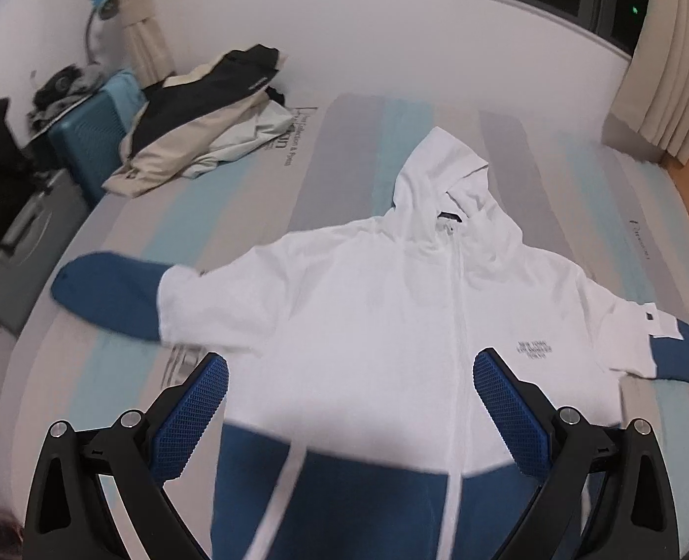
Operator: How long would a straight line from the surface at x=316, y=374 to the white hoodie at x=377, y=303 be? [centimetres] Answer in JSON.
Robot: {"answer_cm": 13.4}
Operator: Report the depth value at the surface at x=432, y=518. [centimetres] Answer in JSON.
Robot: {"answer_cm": 24.2}
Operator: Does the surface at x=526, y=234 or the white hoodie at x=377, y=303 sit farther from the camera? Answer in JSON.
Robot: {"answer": "surface at x=526, y=234"}
